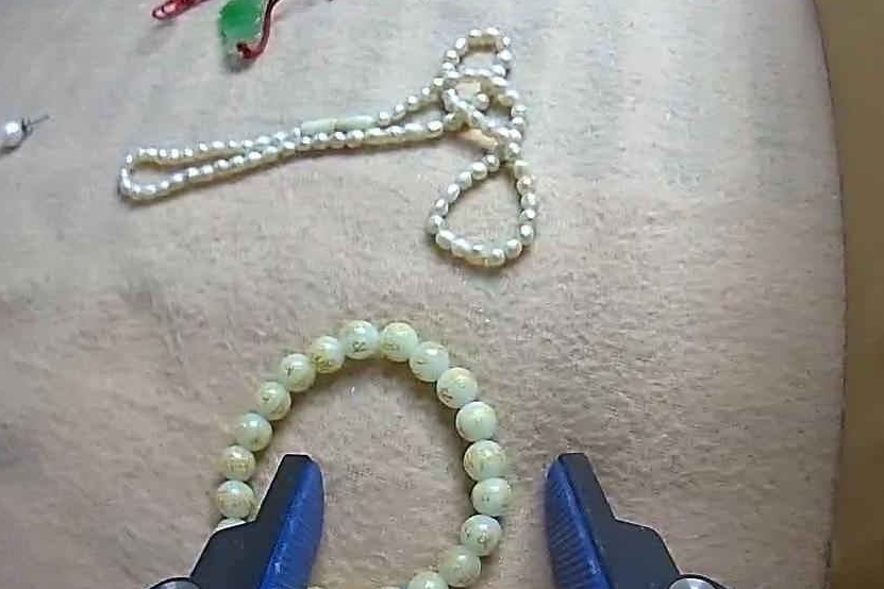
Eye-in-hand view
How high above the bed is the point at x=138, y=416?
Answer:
0.0 cm
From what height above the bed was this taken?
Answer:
12.3 cm
